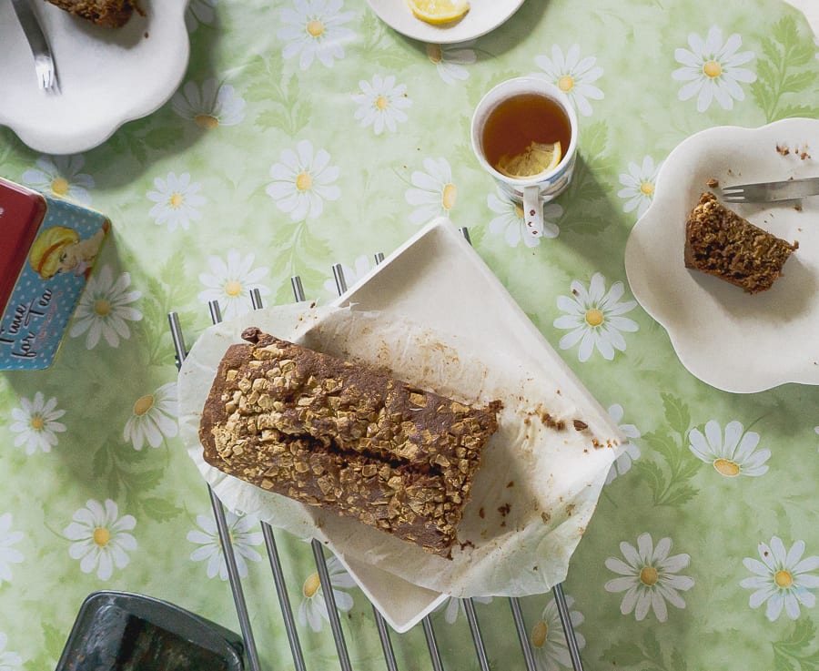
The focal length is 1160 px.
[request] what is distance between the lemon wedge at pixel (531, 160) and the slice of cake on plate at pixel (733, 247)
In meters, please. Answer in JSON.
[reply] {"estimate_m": 0.156}
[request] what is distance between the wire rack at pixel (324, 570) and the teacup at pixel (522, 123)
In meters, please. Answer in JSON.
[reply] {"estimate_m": 0.357}
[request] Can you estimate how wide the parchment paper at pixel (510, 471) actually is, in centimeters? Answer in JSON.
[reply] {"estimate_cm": 17.6}
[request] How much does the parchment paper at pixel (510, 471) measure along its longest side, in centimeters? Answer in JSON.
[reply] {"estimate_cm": 30.6}
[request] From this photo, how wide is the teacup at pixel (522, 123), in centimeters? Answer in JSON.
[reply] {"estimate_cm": 7.5}
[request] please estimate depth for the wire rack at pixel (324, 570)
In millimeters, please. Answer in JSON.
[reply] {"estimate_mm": 852}
